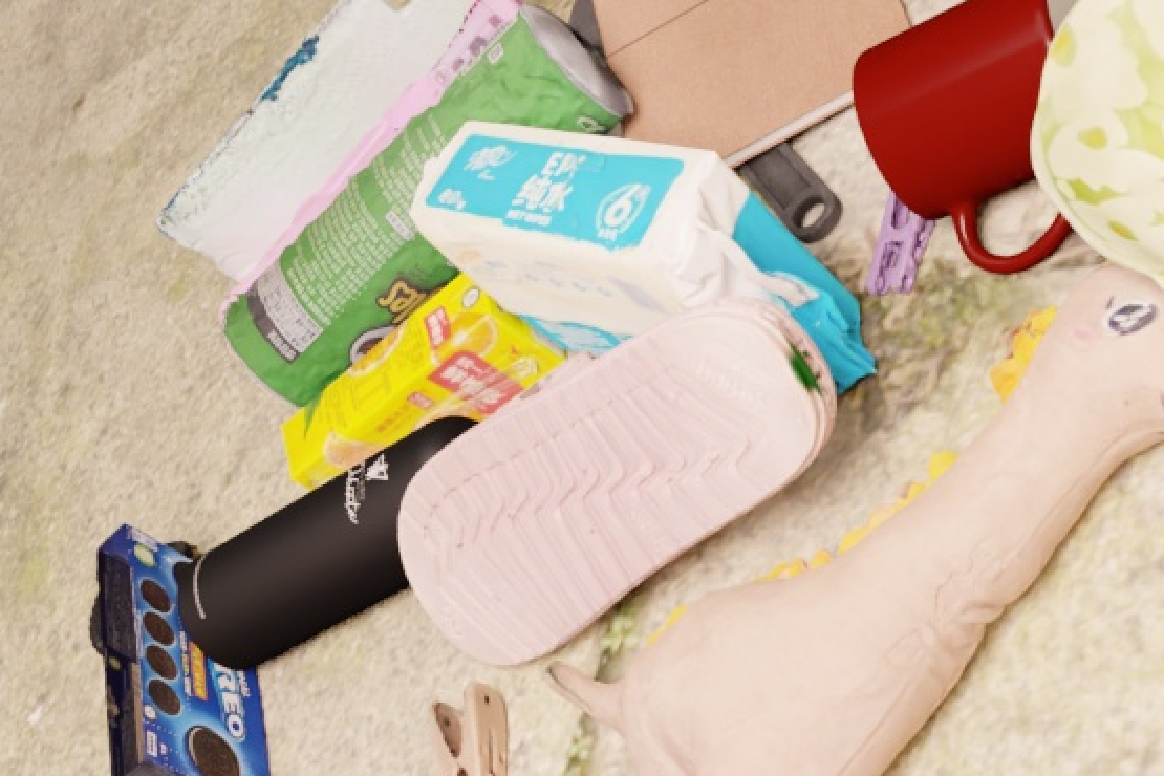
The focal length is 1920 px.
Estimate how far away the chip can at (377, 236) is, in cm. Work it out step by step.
Edges: (258, 378), (587, 49)
Physical size across the view ≈ 22.2 cm
Apparent size = √((587 − 258)² + (378 − 49)²) = 465 px
Depth = focal length × physical size ÷ apparent size = 1920 × 22.2 ÷ 465 = 91.7 cm
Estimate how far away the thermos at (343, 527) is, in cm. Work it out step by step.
Edges: (178, 594), (474, 422)
Physical size across the view ≈ 15.8 cm
Apparent size = √((474 − 178)² + (594 − 422)²) = 342 px
Depth = focal length × physical size ÷ apparent size = 1920 × 15.8 ÷ 342 = 88.7 cm
